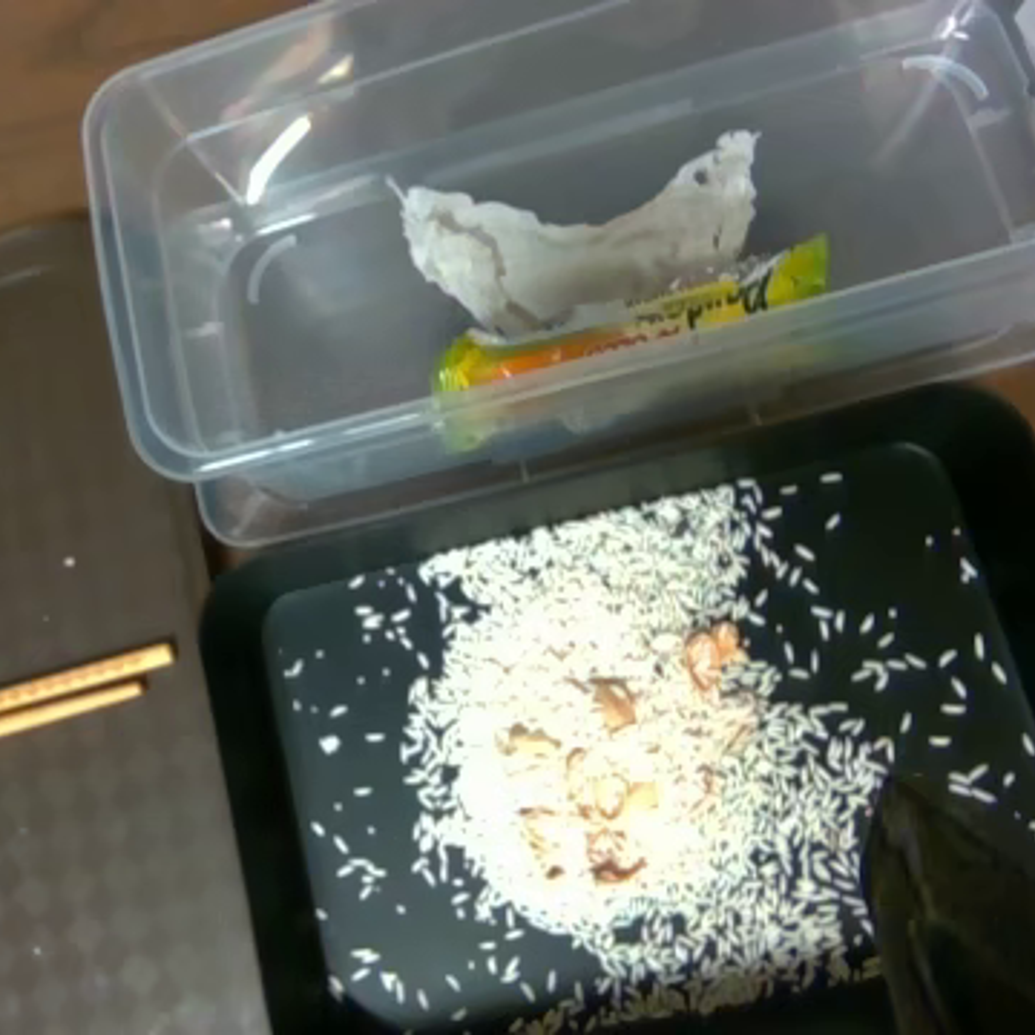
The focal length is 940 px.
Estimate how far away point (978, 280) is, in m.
0.245
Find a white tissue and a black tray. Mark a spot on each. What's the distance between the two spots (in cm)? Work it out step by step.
White tissue: at (518, 268), depth ≈ 33.0 cm
Black tray: at (953, 429), depth ≈ 30.8 cm
Offset in the image plane ≈ 15.3 cm
Depth offset = 33.0 − 30.8 = 2.2 cm
Total distance = √(offset in the image plane² + depth offset²) = √(15.3² + 2.2²) = 15.5 cm
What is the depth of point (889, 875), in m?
0.091
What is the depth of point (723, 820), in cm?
31.2
